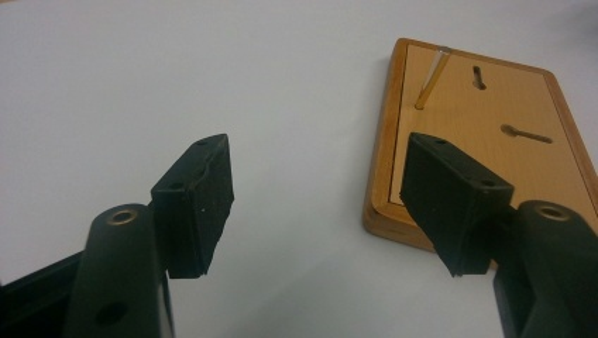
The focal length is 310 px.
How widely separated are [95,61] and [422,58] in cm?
25.5

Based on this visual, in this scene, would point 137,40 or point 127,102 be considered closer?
point 127,102

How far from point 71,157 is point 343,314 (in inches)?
6.82

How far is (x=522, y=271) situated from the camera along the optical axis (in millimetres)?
63

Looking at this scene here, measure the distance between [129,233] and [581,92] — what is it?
1.151 ft

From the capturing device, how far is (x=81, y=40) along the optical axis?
0.252 m

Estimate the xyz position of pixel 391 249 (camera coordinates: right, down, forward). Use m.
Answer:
(0.047, 0.041, 0.156)

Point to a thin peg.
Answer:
(429, 79)

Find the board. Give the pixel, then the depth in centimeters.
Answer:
(480, 133), 19.1 centimeters

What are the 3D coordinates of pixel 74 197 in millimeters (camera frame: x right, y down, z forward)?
(-119, 15, 160)

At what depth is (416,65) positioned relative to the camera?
0.232 m

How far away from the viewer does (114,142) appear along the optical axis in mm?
186

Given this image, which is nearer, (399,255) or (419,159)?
(419,159)

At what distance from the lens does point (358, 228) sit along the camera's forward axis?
16.3 centimetres

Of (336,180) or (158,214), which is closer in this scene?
(158,214)

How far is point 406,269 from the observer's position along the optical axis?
150mm

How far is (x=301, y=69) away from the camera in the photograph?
9.83 inches

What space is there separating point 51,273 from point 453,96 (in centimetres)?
22.9

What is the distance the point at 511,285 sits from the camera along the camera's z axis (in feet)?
0.218
